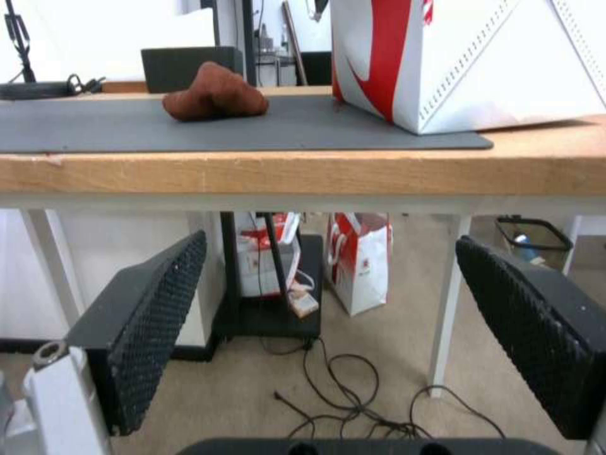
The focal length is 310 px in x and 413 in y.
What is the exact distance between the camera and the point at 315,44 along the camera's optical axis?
2818 millimetres

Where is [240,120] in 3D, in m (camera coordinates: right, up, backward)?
(-0.082, 0.105, -0.393)

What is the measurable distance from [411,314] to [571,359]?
1.330 metres

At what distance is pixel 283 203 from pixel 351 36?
0.750 feet

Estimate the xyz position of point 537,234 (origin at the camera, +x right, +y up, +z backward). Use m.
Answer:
(1.140, -0.014, -1.501)

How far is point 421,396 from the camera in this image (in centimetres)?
102.6

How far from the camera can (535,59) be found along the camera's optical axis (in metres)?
0.303

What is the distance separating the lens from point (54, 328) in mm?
1214

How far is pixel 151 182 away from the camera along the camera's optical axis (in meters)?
0.269

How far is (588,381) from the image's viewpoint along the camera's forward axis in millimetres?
74

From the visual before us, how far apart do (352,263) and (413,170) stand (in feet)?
3.547

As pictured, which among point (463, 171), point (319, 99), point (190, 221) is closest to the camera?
point (463, 171)

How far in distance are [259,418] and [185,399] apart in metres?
0.277

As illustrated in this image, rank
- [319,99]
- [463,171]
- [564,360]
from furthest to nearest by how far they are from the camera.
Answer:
[319,99] → [463,171] → [564,360]

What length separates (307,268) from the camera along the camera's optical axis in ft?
4.951

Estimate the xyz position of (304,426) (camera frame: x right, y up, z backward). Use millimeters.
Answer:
(0, -460, -958)

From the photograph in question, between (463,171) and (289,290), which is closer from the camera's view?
(463,171)

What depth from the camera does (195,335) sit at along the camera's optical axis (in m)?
1.160

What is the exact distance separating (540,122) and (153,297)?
399 millimetres

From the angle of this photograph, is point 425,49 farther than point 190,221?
No

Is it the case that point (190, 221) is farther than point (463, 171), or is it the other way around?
point (190, 221)

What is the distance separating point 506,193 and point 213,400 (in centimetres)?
103.7

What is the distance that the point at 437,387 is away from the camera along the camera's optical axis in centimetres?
103.7
